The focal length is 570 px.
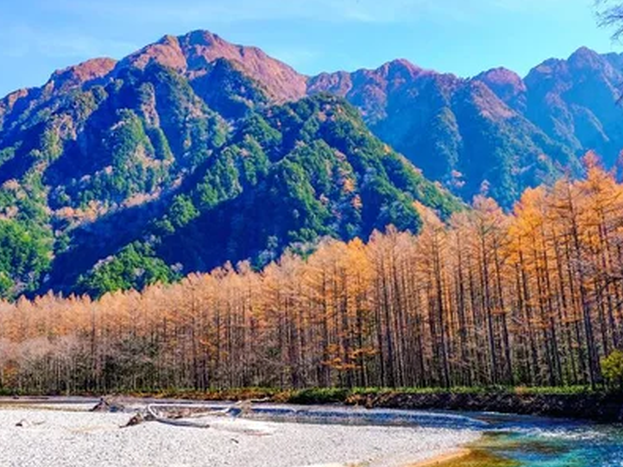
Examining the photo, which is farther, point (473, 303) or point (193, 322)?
point (193, 322)

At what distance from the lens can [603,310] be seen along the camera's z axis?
129 ft

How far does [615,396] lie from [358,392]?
24.4 metres

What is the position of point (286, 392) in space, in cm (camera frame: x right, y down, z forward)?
(-256, 1599, 5749)

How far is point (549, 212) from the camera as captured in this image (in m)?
41.6

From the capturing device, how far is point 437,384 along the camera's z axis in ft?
185

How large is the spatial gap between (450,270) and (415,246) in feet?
16.1

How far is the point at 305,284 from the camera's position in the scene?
2475 inches

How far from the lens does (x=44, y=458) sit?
1931 centimetres

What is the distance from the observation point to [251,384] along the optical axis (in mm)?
72992

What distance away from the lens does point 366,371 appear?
61364 millimetres

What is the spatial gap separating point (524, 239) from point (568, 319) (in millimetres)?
7795

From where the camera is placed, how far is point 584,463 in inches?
672

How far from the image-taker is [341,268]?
59338 mm

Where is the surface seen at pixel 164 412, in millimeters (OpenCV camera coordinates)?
(-10215, 12468, 39503)

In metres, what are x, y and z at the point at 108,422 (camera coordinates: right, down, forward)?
(-12.23, 11.33, 34.03)

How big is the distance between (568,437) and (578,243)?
1751cm

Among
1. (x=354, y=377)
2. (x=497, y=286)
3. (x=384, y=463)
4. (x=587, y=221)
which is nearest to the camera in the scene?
(x=384, y=463)

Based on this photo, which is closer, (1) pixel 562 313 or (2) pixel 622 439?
(2) pixel 622 439

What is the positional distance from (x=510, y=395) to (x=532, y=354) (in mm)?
8852

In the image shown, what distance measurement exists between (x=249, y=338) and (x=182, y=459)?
175 ft

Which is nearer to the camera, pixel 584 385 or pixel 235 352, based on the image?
pixel 584 385

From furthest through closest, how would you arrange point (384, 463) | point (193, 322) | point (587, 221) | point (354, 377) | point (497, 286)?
point (193, 322) → point (354, 377) → point (497, 286) → point (587, 221) → point (384, 463)
